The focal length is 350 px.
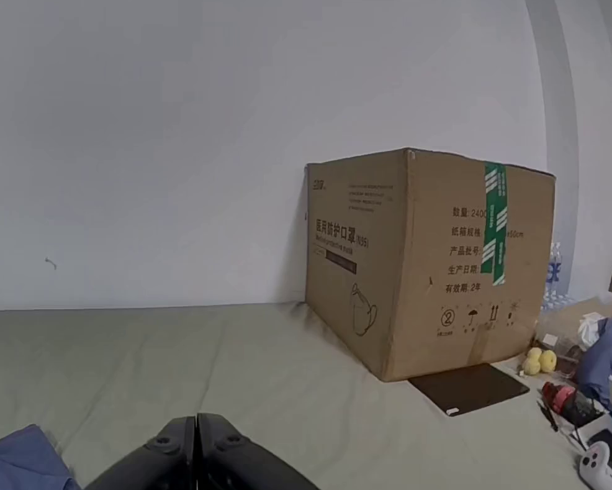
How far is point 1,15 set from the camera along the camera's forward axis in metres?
0.779

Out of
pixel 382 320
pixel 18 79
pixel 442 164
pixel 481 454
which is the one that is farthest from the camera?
pixel 18 79

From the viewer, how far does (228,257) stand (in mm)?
1208

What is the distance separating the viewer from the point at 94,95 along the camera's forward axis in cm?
96.8

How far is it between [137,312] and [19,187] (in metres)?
0.621

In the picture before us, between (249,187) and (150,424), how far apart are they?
33.58 inches

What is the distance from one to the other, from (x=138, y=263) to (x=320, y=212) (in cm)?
63.9

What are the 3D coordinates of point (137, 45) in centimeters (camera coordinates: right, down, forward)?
(-52.5, -69.9, 98.8)

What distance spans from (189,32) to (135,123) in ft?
1.244

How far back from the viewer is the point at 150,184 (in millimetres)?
1081

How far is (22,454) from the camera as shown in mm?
351

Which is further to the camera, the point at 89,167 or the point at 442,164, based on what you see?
the point at 89,167

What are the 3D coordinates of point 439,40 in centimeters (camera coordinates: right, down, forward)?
(63.1, -86.2, 133.8)

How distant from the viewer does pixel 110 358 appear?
0.725 m

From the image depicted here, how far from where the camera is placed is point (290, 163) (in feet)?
4.031

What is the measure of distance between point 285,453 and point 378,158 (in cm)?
62.9

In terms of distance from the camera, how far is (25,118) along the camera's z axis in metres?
0.892

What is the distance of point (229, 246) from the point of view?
120.3cm

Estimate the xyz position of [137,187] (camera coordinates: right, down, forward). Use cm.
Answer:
(-55.0, -20.1, 106.8)

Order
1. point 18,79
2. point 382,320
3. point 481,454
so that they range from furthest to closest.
point 18,79 → point 382,320 → point 481,454

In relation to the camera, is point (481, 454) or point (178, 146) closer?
point (481, 454)

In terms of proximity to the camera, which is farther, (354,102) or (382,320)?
(354,102)

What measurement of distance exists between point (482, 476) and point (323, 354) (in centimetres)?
50.0
